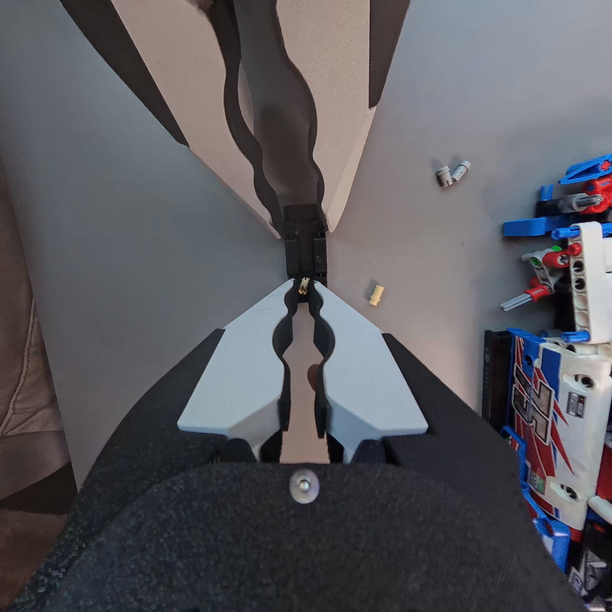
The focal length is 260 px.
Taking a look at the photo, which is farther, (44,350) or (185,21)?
(44,350)

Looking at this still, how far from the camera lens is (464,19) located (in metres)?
0.124

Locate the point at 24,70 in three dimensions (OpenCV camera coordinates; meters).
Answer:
(-0.156, -0.130, 0.142)

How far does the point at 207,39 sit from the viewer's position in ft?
0.244

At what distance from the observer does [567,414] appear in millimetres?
126

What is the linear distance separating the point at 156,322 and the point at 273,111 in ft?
0.484

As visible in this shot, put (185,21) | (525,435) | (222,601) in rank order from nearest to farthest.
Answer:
(222,601) → (185,21) → (525,435)

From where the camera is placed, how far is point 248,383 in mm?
75

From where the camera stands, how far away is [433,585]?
39mm

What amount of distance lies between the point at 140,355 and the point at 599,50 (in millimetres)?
308

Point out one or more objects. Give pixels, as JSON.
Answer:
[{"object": "small tan pin", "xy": [303, 285]}]

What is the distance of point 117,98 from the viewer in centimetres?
14.2

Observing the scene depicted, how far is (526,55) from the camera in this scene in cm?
12.6

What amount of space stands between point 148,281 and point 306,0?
0.157m

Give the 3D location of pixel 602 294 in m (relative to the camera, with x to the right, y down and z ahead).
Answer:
(0.132, -0.005, 0.114)

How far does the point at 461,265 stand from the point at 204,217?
6.16 inches

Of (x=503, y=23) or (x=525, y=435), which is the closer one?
(x=503, y=23)

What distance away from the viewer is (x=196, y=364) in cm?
8.1
